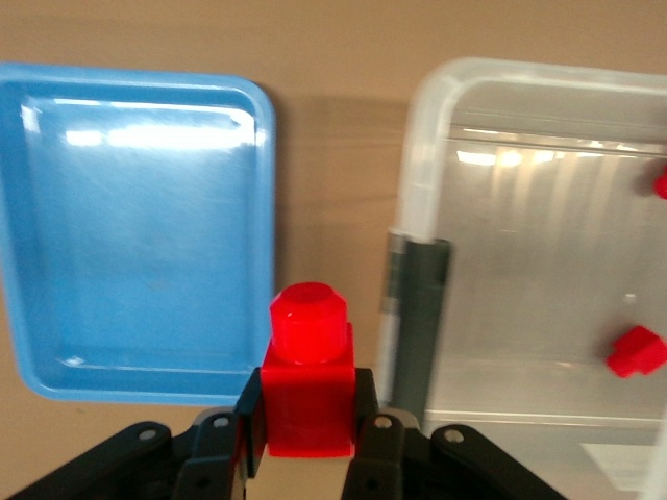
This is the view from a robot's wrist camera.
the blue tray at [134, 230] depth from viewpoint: 40.8 cm
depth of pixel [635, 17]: 36.8 cm
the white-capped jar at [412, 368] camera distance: Can't see any white-capped jar
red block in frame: Yes
